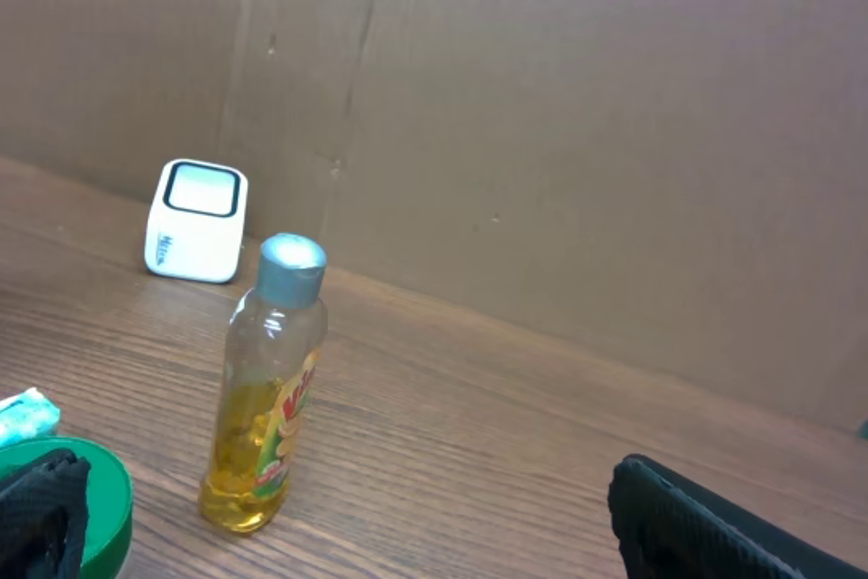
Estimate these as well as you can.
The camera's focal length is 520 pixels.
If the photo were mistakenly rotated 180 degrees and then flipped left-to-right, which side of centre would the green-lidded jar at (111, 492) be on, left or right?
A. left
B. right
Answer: A
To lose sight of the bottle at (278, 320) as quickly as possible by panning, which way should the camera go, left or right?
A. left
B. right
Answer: B
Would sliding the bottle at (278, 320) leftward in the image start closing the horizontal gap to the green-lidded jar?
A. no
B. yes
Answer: B
